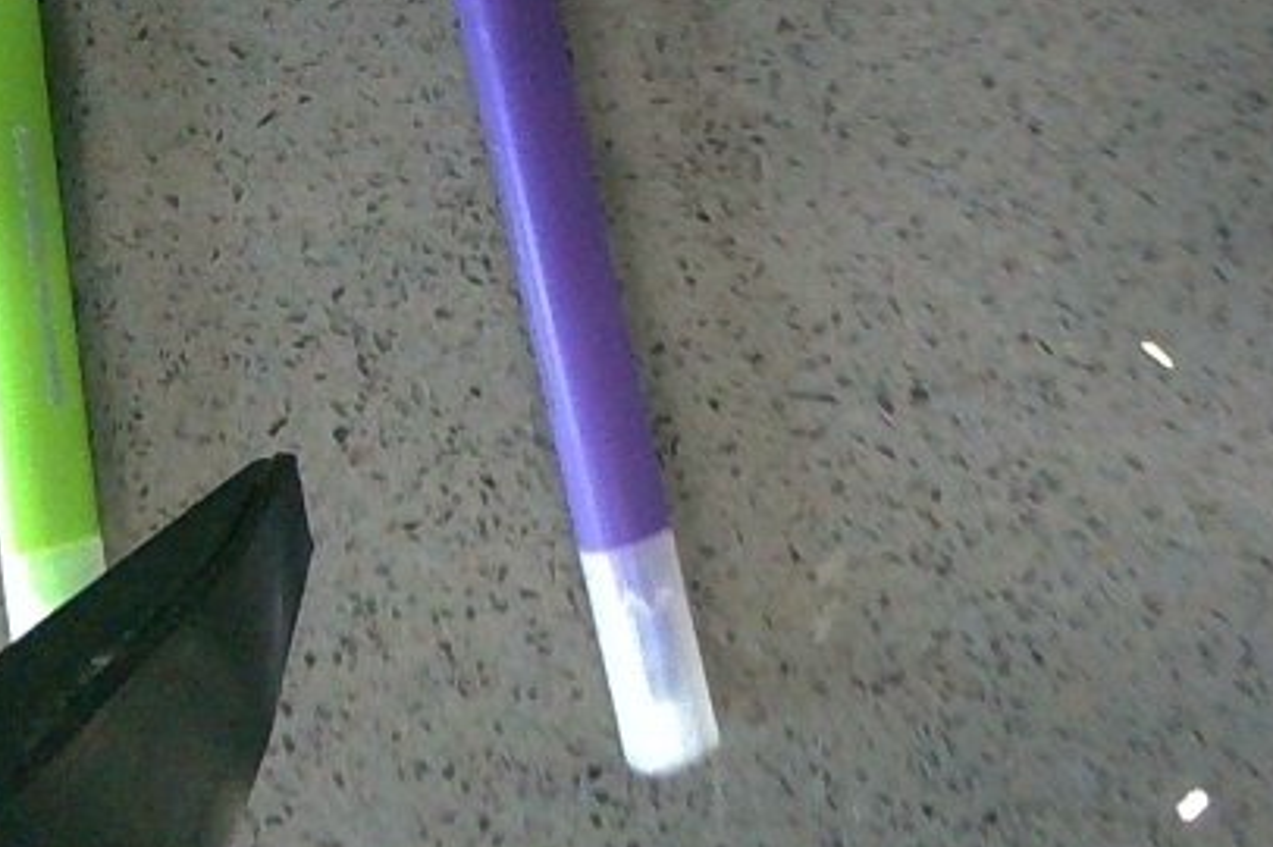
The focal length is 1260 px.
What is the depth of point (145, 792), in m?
0.076
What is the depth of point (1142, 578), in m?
0.197
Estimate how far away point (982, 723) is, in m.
0.197
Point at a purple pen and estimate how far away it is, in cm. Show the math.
Pixel: (509, 17)
Edges: (539, 368), (628, 348)
Size in the image = sqrt((628 - 539)^2 + (368 - 348)^2) = 91 px
Physical size ≈ 1.4 cm
Depth = focal length * physical size / size in the image = 1260 * 1.4 / 91 = 19.4 cm
